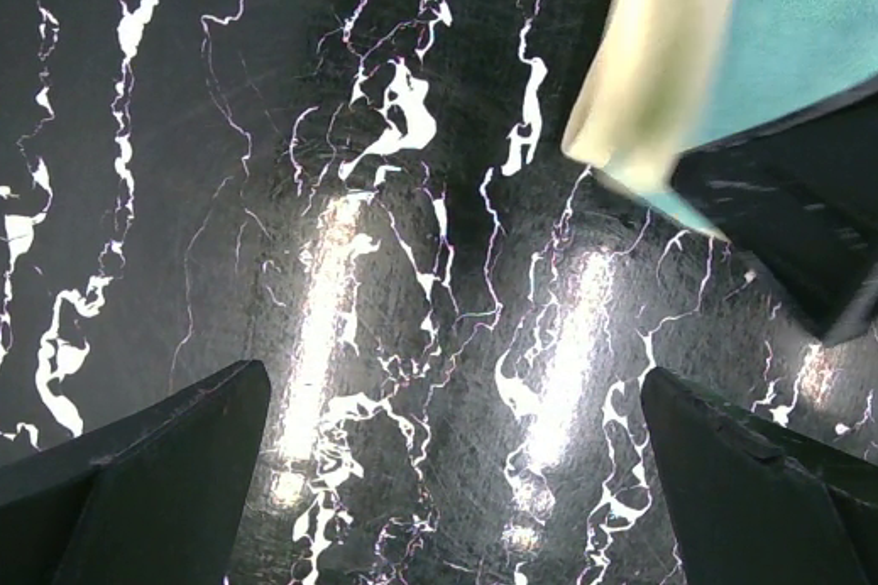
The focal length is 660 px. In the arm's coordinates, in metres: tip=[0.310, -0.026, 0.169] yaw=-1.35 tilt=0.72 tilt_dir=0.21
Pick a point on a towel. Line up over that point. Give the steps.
Towel: pixel (738, 24)
Where the gripper would land: (456, 291)
Error right in the image ≈ 0.112 m
Error up in the image ≈ 0.114 m
Image right, in the arm's axes = (cos(yaw), sin(yaw)) = (cos(-1.35), sin(-1.35)) = (0.219, -0.976)
Image up, in the arm's axes = (-sin(yaw), cos(yaw)) = (0.976, 0.219)
Move = error right × image right + error up × image up = 0.112 × (0.219, -0.976) + 0.114 × (0.976, 0.219) = (0.136, -0.084) m
Goal = tip + move = (0.310, -0.026) + (0.136, -0.084) = (0.446, -0.110) m
Length of the move = √(0.136² + (-0.084)²) = 0.160 m
Lined up to begin with (within 0.02 m)? 0.160 ≥ 0.02, so no
